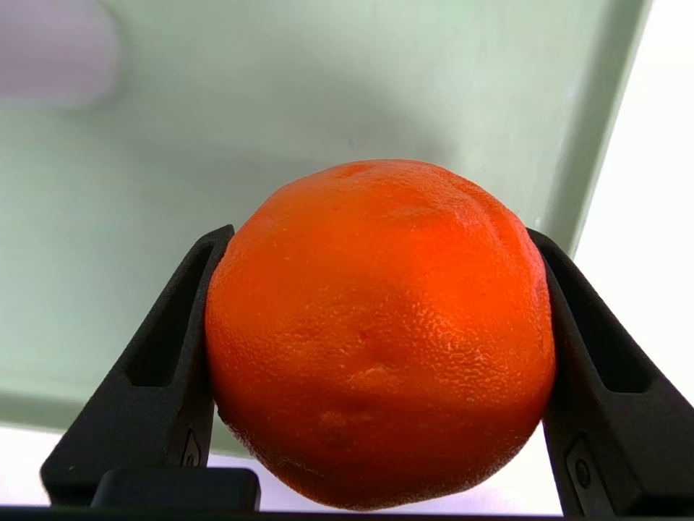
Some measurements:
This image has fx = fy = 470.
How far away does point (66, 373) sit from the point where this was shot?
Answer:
7.2 inches
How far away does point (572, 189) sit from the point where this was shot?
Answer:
6.6 inches
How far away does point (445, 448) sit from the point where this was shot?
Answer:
2.9 inches
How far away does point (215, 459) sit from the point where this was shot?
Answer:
7.5 inches
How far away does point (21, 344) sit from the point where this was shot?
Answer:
7.1 inches
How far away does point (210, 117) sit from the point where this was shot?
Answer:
6.3 inches
